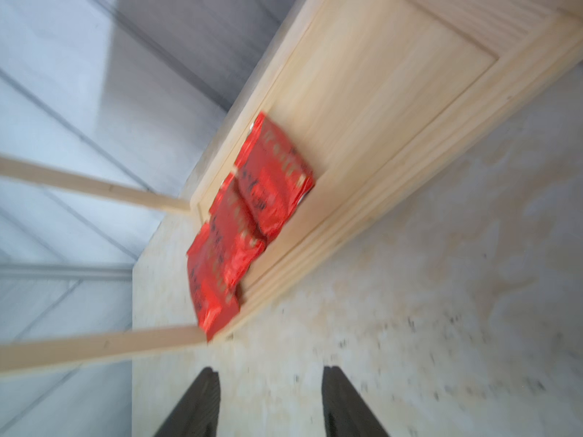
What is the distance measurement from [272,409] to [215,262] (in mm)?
127

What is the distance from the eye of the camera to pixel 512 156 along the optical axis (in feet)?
0.415

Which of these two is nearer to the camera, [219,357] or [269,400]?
[269,400]

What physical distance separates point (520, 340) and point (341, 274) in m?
0.092

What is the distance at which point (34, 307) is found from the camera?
0.465 meters

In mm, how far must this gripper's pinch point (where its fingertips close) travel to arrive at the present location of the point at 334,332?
91

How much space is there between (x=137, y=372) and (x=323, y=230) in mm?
496

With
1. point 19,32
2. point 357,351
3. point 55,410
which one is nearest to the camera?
point 357,351

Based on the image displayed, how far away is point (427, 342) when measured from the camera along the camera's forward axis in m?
0.135

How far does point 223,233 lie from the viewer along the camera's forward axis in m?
0.209

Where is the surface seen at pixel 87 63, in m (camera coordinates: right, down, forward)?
(-0.230, -0.163, 0.266)

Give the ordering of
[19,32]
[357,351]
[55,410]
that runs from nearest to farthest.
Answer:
[357,351]
[19,32]
[55,410]

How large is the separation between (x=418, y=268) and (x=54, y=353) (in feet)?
0.785

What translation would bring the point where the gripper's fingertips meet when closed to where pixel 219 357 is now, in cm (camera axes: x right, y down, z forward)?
(-7.4, 9.0, 17.0)

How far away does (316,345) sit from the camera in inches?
7.13

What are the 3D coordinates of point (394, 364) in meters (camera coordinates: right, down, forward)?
(0.059, 0.079, 0.144)

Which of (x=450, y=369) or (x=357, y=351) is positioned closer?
(x=450, y=369)

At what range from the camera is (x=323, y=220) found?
0.554ft

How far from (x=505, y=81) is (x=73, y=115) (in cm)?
42.1

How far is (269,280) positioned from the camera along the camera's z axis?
19.6 centimetres

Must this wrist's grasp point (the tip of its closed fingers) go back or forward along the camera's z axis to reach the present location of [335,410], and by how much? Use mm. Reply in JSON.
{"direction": "back", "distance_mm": 19}

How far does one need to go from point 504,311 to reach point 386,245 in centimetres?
6.0

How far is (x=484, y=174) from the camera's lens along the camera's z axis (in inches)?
5.20

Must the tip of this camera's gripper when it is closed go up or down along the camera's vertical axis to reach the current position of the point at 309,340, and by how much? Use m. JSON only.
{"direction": "down", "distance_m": 0.032}

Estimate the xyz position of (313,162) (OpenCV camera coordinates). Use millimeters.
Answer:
(16, -38, 186)

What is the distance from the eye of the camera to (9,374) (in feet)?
0.426
